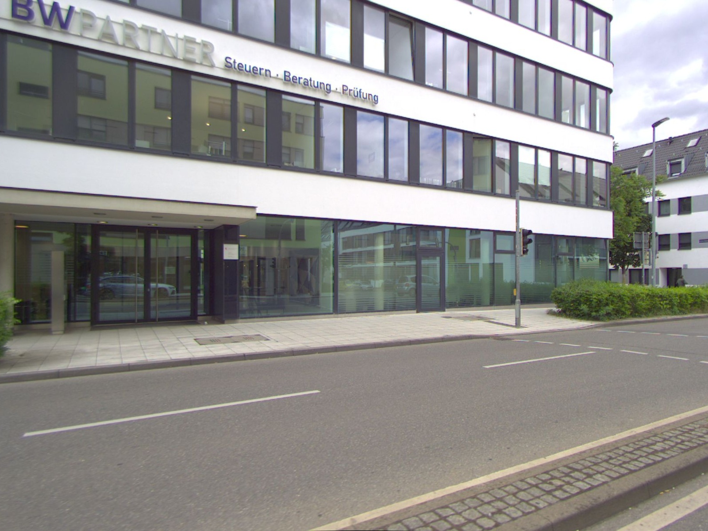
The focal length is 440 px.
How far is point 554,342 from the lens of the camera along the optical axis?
10.4 metres

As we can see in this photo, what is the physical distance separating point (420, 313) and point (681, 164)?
3146 cm

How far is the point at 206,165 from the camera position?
12.6 meters

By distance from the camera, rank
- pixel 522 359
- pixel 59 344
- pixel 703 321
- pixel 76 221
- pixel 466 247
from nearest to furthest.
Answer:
pixel 522 359, pixel 59 344, pixel 76 221, pixel 703 321, pixel 466 247

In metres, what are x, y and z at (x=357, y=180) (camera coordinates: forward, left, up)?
(14.94, -0.12, 2.80)

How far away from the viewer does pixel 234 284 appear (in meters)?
13.0

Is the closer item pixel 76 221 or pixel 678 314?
pixel 76 221

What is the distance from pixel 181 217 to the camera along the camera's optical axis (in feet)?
35.1

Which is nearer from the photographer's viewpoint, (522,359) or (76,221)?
(522,359)

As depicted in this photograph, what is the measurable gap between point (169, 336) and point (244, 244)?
25.4 m

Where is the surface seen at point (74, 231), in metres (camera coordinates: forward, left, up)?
(12.53, 7.90, 0.92)

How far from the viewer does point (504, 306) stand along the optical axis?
1860 cm

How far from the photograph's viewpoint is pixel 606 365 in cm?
729

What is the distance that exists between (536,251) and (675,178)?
15062mm

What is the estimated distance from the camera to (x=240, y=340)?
10.5m

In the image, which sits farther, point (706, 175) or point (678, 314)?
point (706, 175)

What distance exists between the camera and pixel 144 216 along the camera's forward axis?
34.1ft

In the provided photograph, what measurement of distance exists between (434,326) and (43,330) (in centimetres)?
1094

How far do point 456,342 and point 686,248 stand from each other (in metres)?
33.6

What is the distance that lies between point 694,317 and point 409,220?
1191cm

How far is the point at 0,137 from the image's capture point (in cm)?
1048

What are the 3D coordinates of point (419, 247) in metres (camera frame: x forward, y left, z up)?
(16.38, -2.49, 0.66)

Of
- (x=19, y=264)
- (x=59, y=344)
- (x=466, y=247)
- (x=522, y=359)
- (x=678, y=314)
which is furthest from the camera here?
(x=466, y=247)
